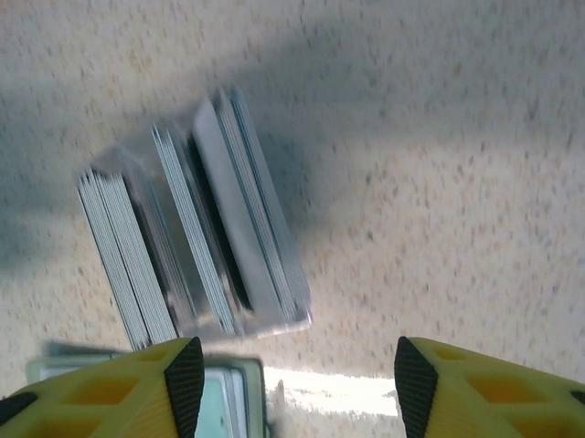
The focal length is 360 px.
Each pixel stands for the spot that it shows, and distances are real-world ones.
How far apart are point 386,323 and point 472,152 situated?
10.4 centimetres

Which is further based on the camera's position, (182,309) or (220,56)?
(220,56)

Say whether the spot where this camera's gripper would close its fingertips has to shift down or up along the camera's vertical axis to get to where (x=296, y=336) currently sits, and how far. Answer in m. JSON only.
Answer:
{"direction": "down", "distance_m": 0.033}

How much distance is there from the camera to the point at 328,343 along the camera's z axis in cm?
21.0

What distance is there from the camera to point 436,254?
7.69 inches

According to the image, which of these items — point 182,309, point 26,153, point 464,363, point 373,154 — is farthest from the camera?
point 26,153

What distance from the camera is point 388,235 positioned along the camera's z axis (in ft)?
0.653

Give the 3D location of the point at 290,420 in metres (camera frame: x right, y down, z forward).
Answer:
(-0.002, 0.121, 0.218)

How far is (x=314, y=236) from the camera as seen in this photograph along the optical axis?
20.7cm

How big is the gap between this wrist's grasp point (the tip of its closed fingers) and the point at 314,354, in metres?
0.127

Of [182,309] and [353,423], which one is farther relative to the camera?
[353,423]

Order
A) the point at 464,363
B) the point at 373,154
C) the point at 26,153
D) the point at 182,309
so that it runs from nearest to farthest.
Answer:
the point at 464,363, the point at 182,309, the point at 373,154, the point at 26,153

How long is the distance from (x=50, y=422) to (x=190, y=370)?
0.102 ft

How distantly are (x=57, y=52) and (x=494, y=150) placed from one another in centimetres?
27.0

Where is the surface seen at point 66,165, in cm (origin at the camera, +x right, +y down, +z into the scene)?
(-14.9, -3.8, 23.3)

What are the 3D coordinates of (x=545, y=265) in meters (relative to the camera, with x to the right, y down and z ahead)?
(0.132, 0.023, 0.186)

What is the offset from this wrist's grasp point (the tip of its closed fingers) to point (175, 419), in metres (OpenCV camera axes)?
(-0.026, 0.007, -0.018)

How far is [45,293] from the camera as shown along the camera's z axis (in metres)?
0.243

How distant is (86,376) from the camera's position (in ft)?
0.228

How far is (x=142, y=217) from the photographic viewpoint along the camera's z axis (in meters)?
0.167

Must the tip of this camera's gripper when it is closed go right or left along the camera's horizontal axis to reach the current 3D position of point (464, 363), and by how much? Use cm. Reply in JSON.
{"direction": "right", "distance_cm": 3.4}

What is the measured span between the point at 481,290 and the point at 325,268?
0.085 meters

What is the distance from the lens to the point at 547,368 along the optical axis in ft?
0.622

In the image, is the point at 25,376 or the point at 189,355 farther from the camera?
the point at 25,376

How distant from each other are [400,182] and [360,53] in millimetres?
74

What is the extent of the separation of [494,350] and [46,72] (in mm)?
320

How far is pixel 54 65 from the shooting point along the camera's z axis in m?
0.228
